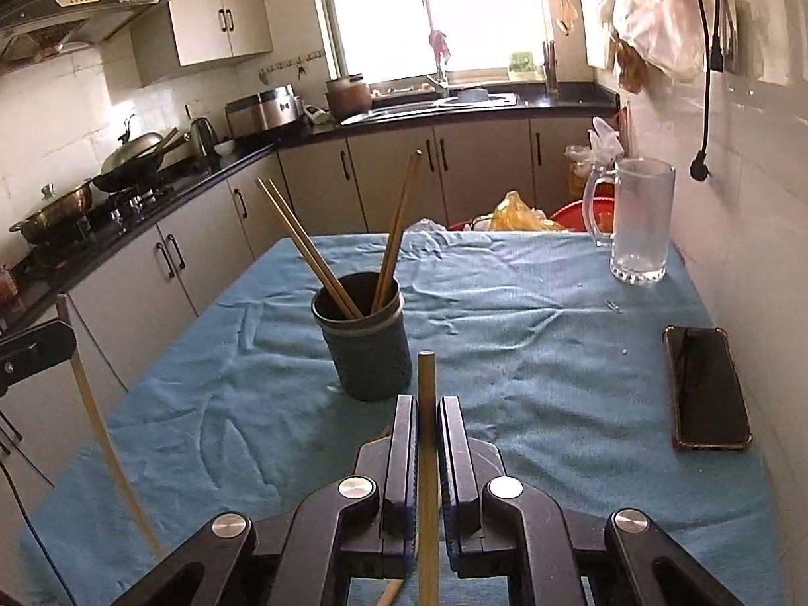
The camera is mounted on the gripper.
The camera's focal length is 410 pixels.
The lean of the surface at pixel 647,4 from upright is 5 deg.
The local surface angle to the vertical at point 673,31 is 13 deg.
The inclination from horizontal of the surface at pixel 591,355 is 0 deg.
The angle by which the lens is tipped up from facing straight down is 57 deg.
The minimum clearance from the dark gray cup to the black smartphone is 248 mm.
